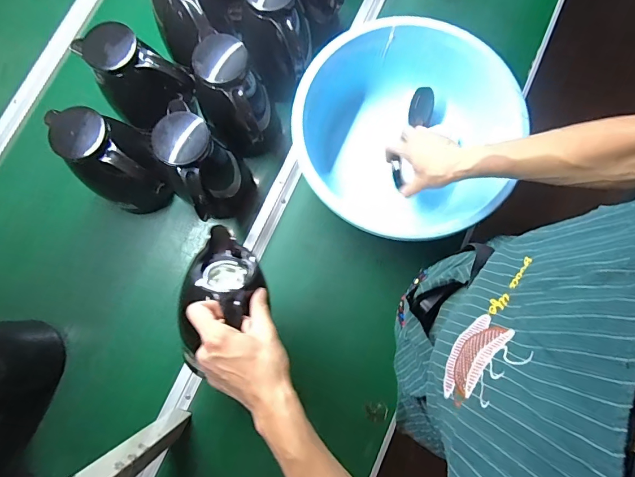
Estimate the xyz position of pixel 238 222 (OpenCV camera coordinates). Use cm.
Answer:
(-15.2, -3.1, 75.4)

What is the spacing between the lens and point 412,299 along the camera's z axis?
0.536 meters

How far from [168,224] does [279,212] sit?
0.208 meters

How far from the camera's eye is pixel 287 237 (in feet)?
2.436

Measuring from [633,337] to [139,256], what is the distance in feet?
2.408

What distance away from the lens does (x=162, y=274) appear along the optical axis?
0.736 m

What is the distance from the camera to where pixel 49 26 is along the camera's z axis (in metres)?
0.903

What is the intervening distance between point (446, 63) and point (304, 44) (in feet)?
0.836

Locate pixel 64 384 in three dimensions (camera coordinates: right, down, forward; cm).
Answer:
(-45.1, 26.0, 70.4)

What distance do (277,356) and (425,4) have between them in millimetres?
786

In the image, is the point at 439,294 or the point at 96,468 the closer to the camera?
the point at 96,468

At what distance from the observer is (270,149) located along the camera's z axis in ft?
2.652

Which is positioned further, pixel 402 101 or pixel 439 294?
pixel 402 101

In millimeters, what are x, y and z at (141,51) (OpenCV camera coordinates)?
(-260, -276, 584)

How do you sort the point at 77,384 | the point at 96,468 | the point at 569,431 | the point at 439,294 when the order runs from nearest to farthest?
the point at 569,431, the point at 96,468, the point at 439,294, the point at 77,384

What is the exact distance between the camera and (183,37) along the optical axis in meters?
0.671

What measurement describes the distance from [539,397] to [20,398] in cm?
74.8

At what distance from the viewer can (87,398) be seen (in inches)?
27.81

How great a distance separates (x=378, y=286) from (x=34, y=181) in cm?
68.6

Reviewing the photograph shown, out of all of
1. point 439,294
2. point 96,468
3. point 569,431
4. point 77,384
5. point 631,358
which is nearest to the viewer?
point 631,358

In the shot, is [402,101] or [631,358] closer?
[631,358]

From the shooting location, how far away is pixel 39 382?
667mm

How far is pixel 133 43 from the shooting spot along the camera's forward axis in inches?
23.12
